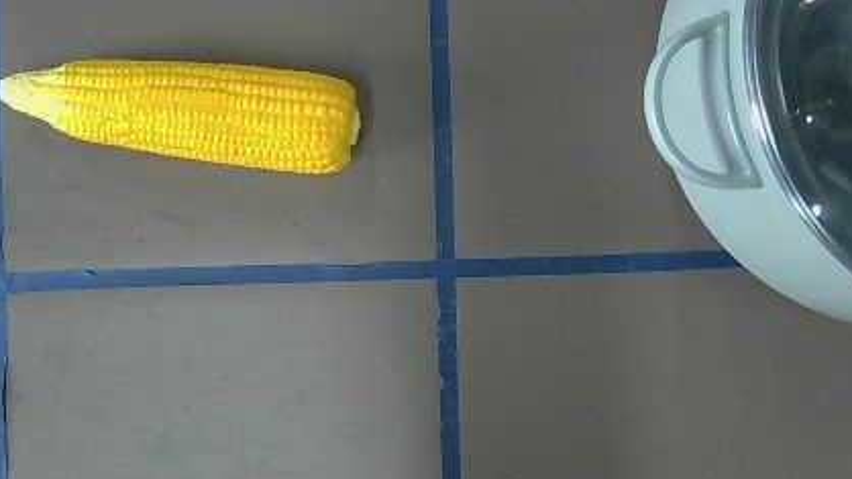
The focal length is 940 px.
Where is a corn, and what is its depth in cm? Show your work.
Pixel: (286, 121)
Opposite edges: (174, 155), (184, 62)
Apparent size = sqrt((184 - 174)^2 + (155 - 62)^2) = 94 px
True size ≈ 4.6 cm
Depth = focal length * true size / apparent size = 940 * 4.6 / 94 = 46.0 cm
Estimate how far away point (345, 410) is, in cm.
49.9
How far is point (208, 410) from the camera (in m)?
0.499
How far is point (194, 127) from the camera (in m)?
0.458
